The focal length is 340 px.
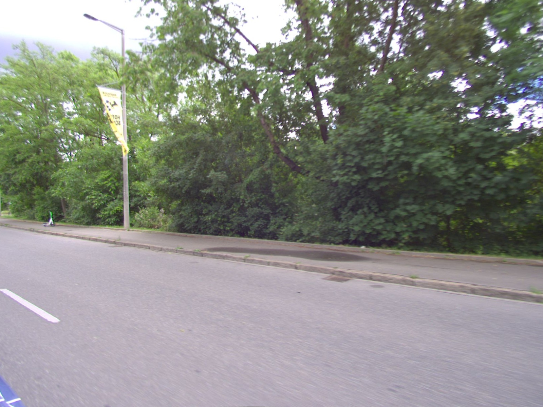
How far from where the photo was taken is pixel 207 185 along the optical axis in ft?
46.9

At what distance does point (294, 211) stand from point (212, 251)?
4.13 meters

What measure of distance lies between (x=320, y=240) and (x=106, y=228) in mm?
14142

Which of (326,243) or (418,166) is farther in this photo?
(326,243)

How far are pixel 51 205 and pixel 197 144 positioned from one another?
72.1ft

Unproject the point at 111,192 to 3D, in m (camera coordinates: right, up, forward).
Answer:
(-10.25, 0.69, 21.19)

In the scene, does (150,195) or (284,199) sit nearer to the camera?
(284,199)

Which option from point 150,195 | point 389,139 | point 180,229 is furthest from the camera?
point 150,195

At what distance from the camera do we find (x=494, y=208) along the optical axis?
848cm

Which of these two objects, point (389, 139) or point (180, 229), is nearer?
point (389, 139)

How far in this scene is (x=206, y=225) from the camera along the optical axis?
572 inches

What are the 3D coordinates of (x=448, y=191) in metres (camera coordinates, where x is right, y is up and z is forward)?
(4.32, 0.29, 8.54)

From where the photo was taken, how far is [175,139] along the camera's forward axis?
12806 mm

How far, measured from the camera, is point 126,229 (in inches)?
729

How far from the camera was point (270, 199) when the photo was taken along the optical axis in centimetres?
1335

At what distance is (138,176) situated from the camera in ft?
72.9

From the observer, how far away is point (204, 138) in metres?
12.6

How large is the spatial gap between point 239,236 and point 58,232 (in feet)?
40.4

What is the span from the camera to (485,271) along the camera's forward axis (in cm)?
655

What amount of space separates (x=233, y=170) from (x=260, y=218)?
2.46 metres

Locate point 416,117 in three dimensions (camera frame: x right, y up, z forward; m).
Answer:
(3.23, 1.87, 7.74)

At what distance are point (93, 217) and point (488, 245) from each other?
74.9 feet

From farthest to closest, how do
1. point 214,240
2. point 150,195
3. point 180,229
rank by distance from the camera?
point 150,195
point 180,229
point 214,240
